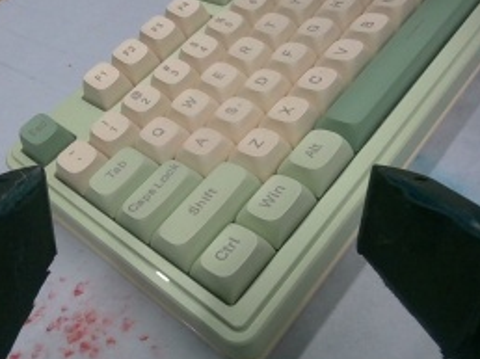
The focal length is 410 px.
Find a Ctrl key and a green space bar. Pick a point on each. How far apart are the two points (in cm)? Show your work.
Ctrl key: pixel (231, 263), depth ≈ 12.2 cm
Green space bar: pixel (360, 108), depth ≈ 14.3 cm
Offset across the image ≈ 7.1 cm
Depth offset = 14.3 − 12.2 = 2.1 cm
Straight-line distance = √(offset across the image² + depth offset²) = √(7.1² + 2.1²) = 7.4 cm
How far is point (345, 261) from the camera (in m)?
0.142
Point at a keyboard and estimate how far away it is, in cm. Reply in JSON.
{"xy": [211, 146], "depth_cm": 15.0}
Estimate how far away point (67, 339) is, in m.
0.155
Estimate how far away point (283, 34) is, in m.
0.178
